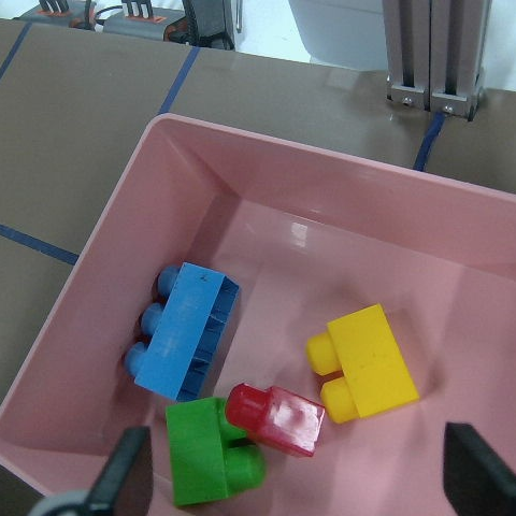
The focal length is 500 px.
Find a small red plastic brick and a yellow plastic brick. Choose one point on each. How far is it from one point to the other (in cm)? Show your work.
Small red plastic brick: at (278, 418), depth: about 30.9 cm
Yellow plastic brick: at (357, 344), depth: about 31.6 cm
Difference in the image plane: about 6.7 cm
Depth difference = 31.6 - 30.9 = 0.7 cm
Total distance = sqrt(difference in the image plane^2 + depth difference^2) = sqrt(6.7^2 + 0.7^2) = 6.7 cm
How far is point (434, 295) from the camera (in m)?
0.345
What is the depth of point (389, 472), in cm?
31.9
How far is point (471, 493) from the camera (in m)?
0.127
